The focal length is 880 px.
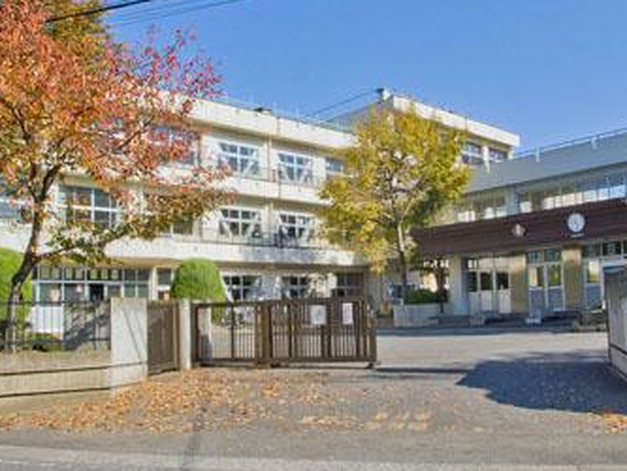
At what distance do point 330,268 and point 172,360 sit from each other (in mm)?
35817

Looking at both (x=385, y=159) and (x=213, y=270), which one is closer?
(x=213, y=270)

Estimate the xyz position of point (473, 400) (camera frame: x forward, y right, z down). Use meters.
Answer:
(14.24, 2.55, 2.60)

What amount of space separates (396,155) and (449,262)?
19.5ft

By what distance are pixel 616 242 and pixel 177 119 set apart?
2436cm

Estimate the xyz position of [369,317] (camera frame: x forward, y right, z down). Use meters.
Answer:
(20.00, 1.27, 1.82)

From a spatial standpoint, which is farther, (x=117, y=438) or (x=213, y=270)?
(x=213, y=270)

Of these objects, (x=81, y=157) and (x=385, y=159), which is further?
(x=385, y=159)

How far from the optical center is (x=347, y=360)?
2001cm

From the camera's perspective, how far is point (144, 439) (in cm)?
1255

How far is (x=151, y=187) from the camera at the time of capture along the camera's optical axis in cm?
2013

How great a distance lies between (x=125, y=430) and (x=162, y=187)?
7.03 meters

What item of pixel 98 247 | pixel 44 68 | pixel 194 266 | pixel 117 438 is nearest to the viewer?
pixel 117 438

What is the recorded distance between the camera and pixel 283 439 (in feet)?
39.5

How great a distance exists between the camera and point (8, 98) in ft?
48.7

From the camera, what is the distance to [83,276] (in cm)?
4300

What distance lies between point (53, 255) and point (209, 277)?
59.7 feet

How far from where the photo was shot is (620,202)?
110ft

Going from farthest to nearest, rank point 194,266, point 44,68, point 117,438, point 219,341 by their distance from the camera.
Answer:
point 194,266, point 219,341, point 44,68, point 117,438

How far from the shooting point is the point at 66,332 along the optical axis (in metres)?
17.8

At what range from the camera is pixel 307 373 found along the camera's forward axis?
18.9m

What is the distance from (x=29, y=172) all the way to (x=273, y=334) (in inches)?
272

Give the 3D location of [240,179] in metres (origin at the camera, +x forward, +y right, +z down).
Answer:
(49.02, -4.07, -3.10)
